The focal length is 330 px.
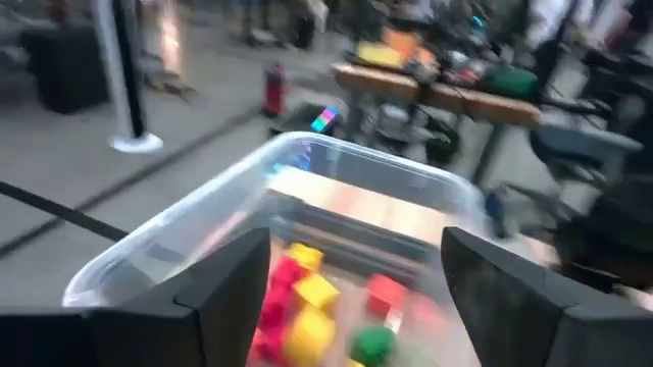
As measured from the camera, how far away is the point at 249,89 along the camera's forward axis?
149.26 inches

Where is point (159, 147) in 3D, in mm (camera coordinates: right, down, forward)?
(-1216, -281, 2368)

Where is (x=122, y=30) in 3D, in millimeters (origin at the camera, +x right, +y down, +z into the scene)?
(-1192, -906, 1894)

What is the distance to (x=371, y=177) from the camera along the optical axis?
0.335 m

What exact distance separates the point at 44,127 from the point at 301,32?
383.7 cm

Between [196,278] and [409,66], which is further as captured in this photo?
[409,66]

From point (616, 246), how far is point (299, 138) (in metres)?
0.298

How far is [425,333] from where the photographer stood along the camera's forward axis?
12.87 inches

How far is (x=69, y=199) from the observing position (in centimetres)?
174.6

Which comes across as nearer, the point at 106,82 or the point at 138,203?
the point at 138,203

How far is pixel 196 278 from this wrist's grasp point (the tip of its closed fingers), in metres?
0.056

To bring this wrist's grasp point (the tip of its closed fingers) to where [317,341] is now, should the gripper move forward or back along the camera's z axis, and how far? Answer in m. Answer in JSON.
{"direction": "forward", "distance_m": 0.150}

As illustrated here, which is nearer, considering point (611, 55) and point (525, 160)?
point (611, 55)

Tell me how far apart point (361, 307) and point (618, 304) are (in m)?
0.300

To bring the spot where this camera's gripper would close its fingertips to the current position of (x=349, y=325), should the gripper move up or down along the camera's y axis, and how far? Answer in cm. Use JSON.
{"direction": "down", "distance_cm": 11.7}

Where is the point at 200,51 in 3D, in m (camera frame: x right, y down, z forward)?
(-1.882, -1.982, 4.826)

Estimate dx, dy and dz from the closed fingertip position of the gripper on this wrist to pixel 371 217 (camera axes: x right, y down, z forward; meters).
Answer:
(0.050, 0.024, 0.348)

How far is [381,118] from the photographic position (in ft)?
8.503

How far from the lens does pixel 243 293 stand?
7.9cm

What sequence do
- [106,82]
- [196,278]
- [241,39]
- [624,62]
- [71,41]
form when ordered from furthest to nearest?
[241,39] > [106,82] > [71,41] > [624,62] > [196,278]

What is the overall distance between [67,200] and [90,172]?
0.289 meters

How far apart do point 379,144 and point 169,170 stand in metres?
1.419

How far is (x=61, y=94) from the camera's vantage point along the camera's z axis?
97.84 inches

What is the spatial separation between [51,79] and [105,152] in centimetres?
84.3

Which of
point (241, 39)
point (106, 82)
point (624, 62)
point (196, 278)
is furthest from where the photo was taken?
point (241, 39)

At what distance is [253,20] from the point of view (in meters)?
5.235

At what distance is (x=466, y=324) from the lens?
91mm
